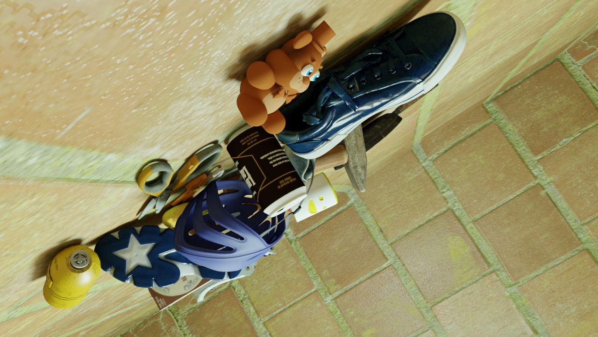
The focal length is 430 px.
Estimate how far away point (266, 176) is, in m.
0.593
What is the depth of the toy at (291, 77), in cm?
45.9
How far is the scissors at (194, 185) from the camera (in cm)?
74.7
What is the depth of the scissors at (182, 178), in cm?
65.1
